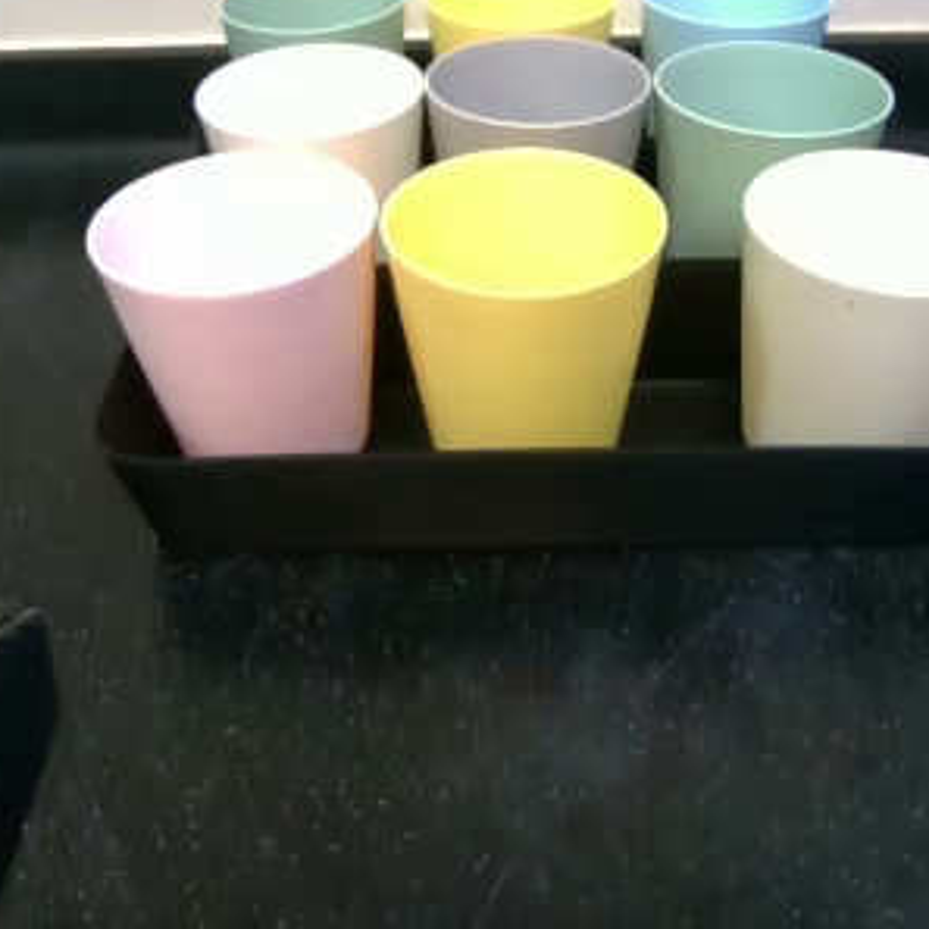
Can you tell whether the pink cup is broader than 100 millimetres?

No.

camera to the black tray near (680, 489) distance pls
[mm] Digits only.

276

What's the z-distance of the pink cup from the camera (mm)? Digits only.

290

